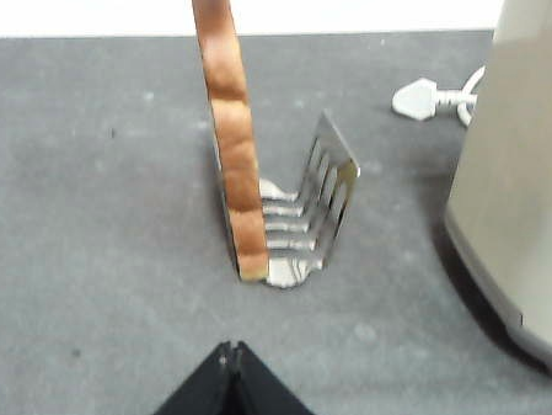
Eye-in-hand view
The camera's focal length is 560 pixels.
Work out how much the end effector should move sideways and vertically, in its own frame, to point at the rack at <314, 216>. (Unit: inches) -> right: 2.1, down: 1.5
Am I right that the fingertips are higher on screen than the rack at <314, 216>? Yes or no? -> no
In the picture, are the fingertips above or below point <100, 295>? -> below
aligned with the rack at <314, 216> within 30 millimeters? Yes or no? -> no
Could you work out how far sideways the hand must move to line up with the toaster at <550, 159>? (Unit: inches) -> right: 5.1
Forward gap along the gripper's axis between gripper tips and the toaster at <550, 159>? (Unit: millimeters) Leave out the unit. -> 109
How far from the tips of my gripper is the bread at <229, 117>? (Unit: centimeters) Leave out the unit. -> 14.9
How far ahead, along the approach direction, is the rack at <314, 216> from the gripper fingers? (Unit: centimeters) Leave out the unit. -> 23.4
